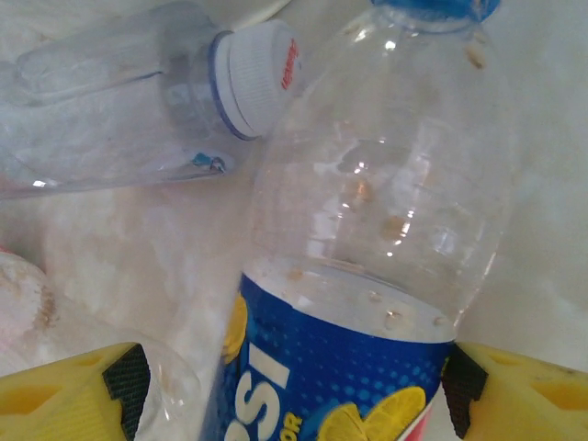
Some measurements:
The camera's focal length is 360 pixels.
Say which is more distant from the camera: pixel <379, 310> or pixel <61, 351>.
Pixel <61, 351>.
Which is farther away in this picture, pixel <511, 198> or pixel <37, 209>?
Pixel <37, 209>.
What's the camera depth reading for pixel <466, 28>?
115 mm.
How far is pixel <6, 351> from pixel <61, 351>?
48 mm.
